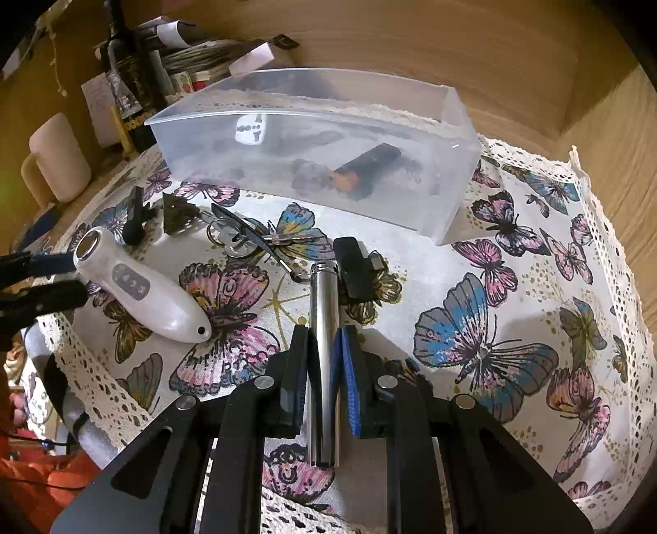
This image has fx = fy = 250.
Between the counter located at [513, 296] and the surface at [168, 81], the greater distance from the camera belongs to the surface at [168, 81].
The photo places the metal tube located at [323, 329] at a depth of 11.5 cm.
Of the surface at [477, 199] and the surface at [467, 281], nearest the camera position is the surface at [467, 281].
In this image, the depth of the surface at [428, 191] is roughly 13.5 cm.
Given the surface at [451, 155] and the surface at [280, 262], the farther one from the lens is the surface at [280, 262].
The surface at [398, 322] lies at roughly 13.0 cm from the camera.
